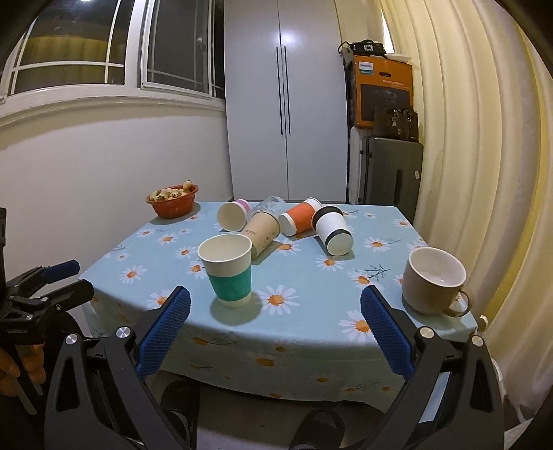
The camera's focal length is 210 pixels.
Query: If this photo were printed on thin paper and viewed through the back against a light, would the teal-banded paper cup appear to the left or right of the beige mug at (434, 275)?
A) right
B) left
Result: A) right
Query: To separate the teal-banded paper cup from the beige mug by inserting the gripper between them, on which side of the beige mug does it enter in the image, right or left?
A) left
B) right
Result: A) left
